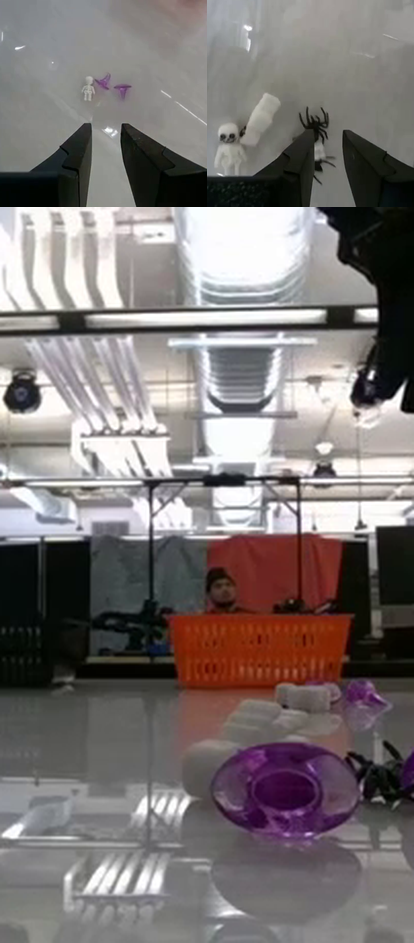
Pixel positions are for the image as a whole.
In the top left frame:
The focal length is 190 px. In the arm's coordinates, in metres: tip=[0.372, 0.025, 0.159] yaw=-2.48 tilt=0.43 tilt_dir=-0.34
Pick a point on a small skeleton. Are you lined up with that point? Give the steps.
Small skeleton: pixel (88, 88)
Going straight down, the gripper lands at: (128, 115)
Gap right in the picture: about -0.055 m
Gap up in the picture: about 0.039 m
Picture right, in the arm's axes = (cos(yaw), sin(yaw)) = (cos(-2.48), sin(-2.48)) = (-0.789, -0.614)
Picture up, in the arm's axes = (-sin(yaw), cos(yaw)) = (0.614, -0.789)
Move = gap right * picture right + gap up * picture up = -0.055 * (-0.789, -0.614) + 0.039 * (0.614, -0.789) = (0.067, 0.003) m
Target = tip + move = (0.372, 0.025) + (0.067, 0.003) = (0.439, 0.028) m
Distance to move = sqrt(0.067^2 + 0.003^2) = 0.067 m
Lined up (within 0.02 m)? 0.067 >= 0.02, so no
